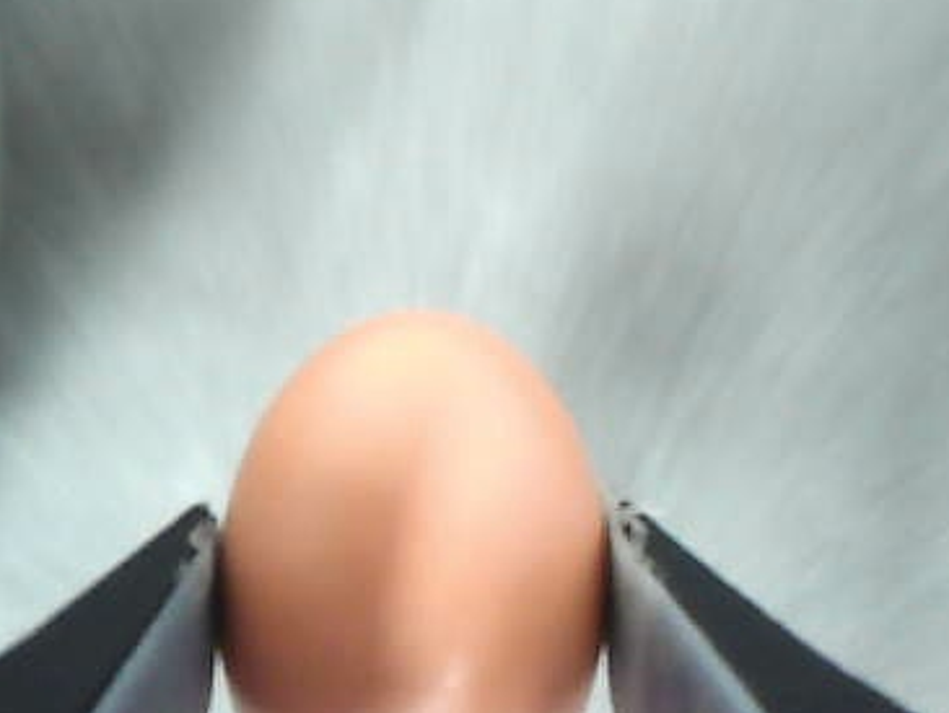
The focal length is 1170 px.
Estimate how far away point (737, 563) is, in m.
0.23
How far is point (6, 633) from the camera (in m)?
0.23
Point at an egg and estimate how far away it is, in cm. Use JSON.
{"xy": [416, 535], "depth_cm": 11.1}
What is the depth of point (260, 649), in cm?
11.6
